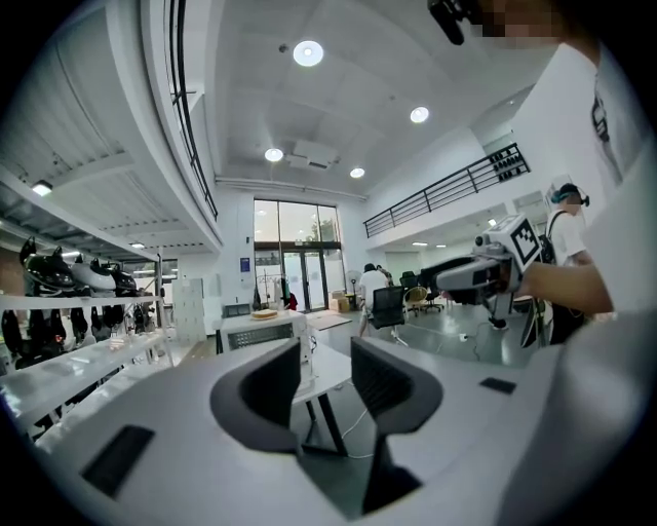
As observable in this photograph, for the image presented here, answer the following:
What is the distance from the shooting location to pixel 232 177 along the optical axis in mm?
4410

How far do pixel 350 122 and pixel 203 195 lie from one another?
4473 millimetres

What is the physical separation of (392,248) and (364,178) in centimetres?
330.8

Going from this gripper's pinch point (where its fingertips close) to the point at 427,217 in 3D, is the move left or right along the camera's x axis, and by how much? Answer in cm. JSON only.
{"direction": "right", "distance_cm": 318.5}

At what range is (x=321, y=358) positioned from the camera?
77.9cm

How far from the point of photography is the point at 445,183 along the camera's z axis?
368.0 cm

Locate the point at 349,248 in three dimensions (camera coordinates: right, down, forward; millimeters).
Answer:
(935, -597, 6169)

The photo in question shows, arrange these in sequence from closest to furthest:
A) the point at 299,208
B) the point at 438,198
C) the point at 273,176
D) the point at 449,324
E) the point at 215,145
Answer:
the point at 449,324
the point at 215,145
the point at 438,198
the point at 273,176
the point at 299,208

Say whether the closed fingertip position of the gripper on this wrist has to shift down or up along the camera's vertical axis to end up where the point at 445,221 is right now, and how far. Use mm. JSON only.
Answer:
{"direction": "up", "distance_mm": 1271}

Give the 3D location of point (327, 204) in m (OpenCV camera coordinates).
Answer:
(0.069, -2.477, 6.362)

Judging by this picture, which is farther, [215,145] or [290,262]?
[290,262]

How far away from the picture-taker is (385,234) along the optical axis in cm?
576.0

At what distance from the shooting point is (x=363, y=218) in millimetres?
6834

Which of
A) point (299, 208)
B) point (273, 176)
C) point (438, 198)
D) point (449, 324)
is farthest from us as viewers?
point (299, 208)

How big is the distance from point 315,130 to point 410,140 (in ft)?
10.40

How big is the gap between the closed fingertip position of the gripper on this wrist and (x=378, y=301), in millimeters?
2070

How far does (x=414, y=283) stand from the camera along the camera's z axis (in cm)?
370.1

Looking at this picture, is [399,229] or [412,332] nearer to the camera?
[412,332]

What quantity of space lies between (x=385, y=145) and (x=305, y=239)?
4.47 metres

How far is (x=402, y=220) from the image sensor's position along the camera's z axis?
5.09 metres

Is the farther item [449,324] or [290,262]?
[290,262]

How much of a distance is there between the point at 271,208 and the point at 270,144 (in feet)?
7.11

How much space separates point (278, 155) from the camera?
3715mm

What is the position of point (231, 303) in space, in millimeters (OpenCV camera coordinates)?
(-2744, 1181, 3999)

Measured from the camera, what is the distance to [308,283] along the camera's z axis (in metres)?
5.47

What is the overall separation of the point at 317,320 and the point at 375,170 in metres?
5.99

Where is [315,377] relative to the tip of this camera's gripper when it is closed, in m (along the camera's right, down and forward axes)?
(-0.051, 0.408, 0.428)
